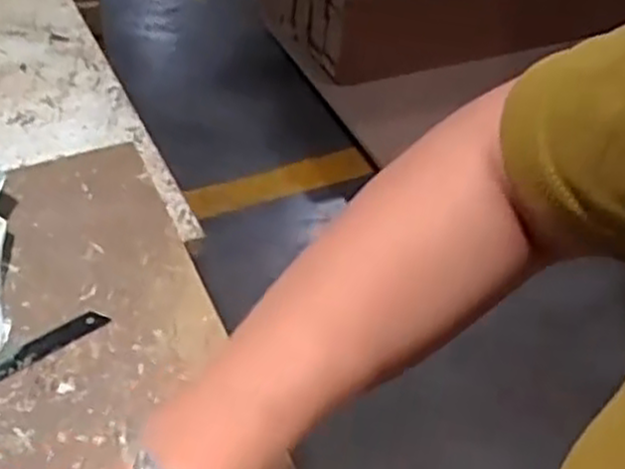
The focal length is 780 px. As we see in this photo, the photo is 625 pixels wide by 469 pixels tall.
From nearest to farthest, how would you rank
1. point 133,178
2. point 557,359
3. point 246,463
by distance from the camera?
point 246,463
point 133,178
point 557,359

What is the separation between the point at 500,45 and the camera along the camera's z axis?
211.0 cm

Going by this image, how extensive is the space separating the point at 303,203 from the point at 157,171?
1271mm

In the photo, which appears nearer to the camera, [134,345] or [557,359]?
[134,345]

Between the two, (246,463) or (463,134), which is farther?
(463,134)

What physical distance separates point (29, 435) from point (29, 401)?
2.4 cm

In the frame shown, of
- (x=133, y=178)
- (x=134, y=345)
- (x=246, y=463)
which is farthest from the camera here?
(x=133, y=178)

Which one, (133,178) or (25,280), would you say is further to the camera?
(133,178)

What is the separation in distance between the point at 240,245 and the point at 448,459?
2.610 ft

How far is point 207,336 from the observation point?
1.706 feet

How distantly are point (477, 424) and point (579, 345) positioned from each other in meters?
0.209

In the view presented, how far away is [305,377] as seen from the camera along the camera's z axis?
309 millimetres

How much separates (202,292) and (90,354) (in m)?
0.091

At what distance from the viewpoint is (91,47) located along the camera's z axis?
0.803 metres

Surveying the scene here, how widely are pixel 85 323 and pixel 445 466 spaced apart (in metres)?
0.953

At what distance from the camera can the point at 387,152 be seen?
2184 mm

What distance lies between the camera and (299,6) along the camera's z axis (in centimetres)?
224.5

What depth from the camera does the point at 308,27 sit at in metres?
2.104

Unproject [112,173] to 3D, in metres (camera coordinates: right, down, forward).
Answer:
(-0.165, -0.050, 0.632)

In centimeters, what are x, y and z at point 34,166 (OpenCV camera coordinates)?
(-23.4, -5.7, 64.0)

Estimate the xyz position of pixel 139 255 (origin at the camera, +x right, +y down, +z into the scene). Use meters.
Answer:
(-0.128, 0.016, 0.567)

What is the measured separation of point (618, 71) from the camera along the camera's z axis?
0.275 m

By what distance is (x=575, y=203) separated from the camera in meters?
0.299
